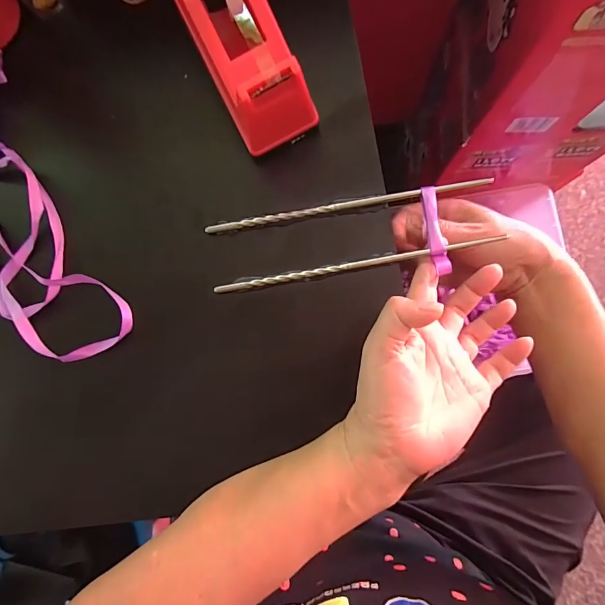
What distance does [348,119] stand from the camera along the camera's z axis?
0.309 metres

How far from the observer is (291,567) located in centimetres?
24.8

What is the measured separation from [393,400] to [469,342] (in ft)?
0.325

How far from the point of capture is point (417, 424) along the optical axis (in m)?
0.238

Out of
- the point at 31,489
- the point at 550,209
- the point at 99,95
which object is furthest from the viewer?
the point at 550,209

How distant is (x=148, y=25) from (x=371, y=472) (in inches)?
18.84

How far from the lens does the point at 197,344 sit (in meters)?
0.460

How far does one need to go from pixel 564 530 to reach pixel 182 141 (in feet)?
2.141

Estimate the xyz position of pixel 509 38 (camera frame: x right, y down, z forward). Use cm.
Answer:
(19.3, -24.8, 36.4)

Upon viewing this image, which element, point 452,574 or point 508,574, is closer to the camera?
point 452,574

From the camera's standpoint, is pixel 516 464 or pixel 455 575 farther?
pixel 516 464

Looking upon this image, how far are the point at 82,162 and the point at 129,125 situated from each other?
71 millimetres

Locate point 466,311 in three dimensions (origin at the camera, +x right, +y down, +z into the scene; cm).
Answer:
(12.3, 0.6, 29.3)

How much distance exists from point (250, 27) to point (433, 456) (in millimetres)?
303

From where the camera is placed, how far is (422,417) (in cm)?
24.2

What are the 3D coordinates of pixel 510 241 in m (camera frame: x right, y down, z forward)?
(0.160, -0.048, 0.301)

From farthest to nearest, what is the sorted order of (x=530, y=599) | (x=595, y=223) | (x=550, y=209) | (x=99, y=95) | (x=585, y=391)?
1. (x=595, y=223)
2. (x=550, y=209)
3. (x=530, y=599)
4. (x=99, y=95)
5. (x=585, y=391)

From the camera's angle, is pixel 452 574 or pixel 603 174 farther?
pixel 603 174

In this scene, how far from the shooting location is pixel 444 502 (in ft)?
1.529

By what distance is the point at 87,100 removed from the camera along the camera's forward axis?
1.251 feet

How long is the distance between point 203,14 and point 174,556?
36.0 centimetres

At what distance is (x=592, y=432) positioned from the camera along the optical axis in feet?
0.956

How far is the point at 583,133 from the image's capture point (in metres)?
0.479
